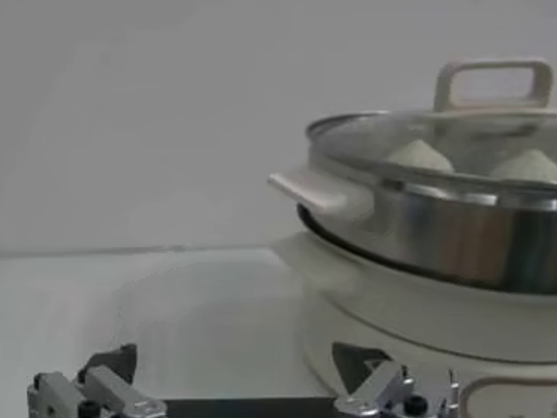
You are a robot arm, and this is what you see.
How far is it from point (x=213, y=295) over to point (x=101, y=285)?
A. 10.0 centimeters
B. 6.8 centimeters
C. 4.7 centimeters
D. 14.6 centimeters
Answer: D
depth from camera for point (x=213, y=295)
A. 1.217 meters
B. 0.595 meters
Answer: B
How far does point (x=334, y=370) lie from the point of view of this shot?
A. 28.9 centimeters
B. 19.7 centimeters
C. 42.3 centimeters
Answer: C
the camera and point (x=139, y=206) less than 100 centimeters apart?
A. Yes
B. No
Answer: A
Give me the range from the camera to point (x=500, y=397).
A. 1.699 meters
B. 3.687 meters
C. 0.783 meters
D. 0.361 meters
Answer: D
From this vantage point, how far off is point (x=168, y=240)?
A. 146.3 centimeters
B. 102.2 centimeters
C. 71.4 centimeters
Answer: C
